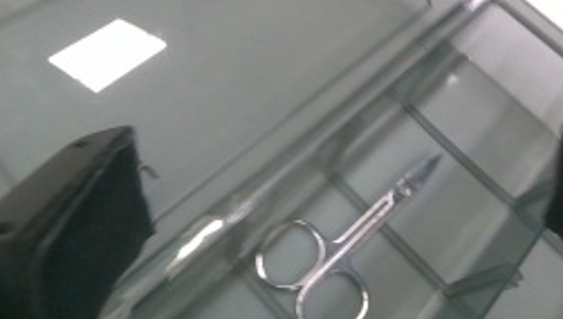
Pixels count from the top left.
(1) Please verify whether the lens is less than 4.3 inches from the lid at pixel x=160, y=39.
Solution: No.
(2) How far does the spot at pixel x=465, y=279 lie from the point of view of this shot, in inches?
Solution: 7.1 inches.
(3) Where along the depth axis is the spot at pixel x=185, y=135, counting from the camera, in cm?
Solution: 18.5 centimetres.
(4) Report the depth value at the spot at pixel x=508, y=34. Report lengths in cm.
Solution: 19.8 centimetres.
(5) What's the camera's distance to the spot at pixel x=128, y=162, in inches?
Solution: 3.6 inches.
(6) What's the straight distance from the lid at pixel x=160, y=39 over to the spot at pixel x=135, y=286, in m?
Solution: 0.098 metres.
